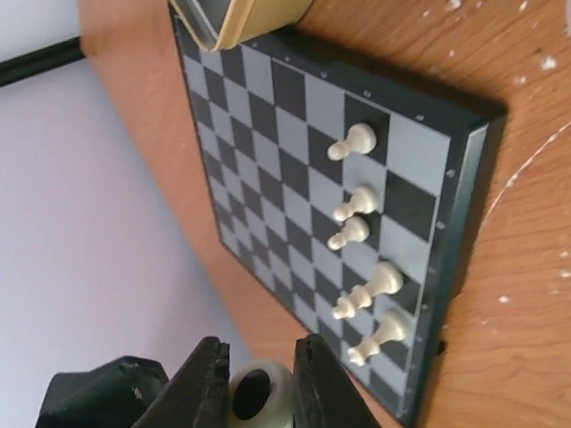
Can you tell me which is farther away, the point at (x=211, y=300) or the point at (x=234, y=51)? Answer: The point at (x=211, y=300)
Tell me the distance from the viewpoint to the point at (x=201, y=110). Answer: 15.8 inches
Please tell me the depth of the point at (x=492, y=303) as seen from the camera. Answer: 9.8 inches
Tell me how far into the scene the point at (x=173, y=134) sits, measured from the camera. Answer: 21.8 inches
Distance between the point at (x=286, y=0) and the point at (x=201, y=110) please Answer: 7.4 inches
Estimate the distance that separates the point at (x=211, y=300) and the point at (x=221, y=345). Answer: 28.3 inches
Which of the point at (x=286, y=0) and the point at (x=221, y=345) is at the front, depth-wise? Answer: The point at (x=221, y=345)
